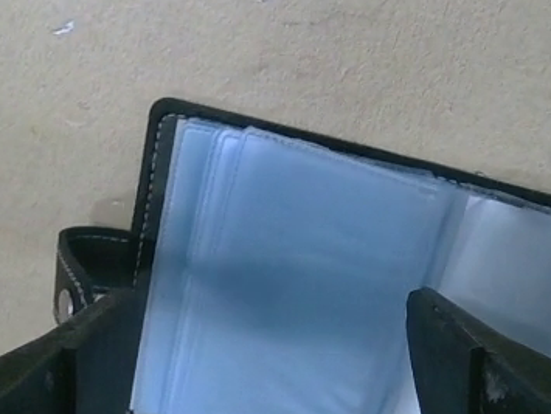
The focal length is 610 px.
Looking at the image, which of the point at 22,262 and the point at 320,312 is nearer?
the point at 320,312

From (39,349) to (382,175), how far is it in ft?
0.30

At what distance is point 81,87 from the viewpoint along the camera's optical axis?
0.17 m

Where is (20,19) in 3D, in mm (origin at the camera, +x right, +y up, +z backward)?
(-69, 50, -166)

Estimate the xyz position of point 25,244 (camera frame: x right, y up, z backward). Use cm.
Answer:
(-7.6, -1.1, -18.5)

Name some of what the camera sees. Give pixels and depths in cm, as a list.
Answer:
- snap strap [83,279]: 14.5 cm

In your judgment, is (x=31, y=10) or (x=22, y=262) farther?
(x=22, y=262)

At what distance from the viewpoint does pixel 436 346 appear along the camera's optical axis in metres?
0.12

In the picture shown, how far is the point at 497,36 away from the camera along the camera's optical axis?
15.1 cm

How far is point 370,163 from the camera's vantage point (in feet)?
0.51

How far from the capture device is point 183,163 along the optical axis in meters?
0.16

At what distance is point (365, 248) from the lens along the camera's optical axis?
158 mm

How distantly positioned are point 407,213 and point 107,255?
0.280 ft

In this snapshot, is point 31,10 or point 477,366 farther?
point 31,10

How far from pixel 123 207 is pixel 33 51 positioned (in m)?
0.05

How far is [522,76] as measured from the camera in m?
0.15

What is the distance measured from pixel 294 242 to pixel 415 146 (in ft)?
0.13

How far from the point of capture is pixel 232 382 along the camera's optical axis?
0.17 meters
